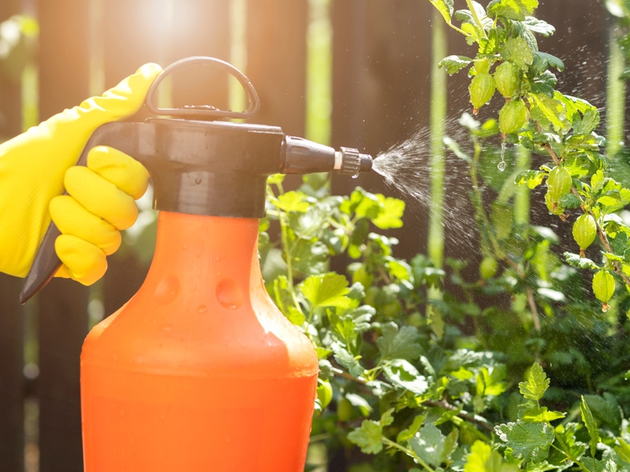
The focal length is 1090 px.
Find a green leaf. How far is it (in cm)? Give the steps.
Pixel: (590, 425)
Opposite edges: (582, 397), (595, 455)
Apparent size = √((595 - 582)² + (455 - 397)²) = 59 px
Real size ≈ 2.9 cm
Depth = focal length × real size / apparent size = 1090 × 2.9 / 59 = 53.6 cm
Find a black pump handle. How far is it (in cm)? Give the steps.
Pixel: (46, 247)
Opposite edges: (21, 302), (121, 122)
Apparent size = √((121 - 21)² + (302 - 122)²) = 206 px
Real size ≈ 11.4 cm
Depth = focal length × real size / apparent size = 1090 × 11.4 / 206 = 60.3 cm
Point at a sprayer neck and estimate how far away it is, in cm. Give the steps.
Pixel: (205, 252)
Opposite edges: (155, 250), (256, 254)
Apparent size = √((256 - 155)² + (254 - 250)²) = 101 px
Real size ≈ 5.4 cm
Depth = focal length × real size / apparent size = 1090 × 5.4 / 101 = 58.3 cm
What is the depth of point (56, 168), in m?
0.60
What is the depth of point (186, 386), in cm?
54.6
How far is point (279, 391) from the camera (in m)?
0.56
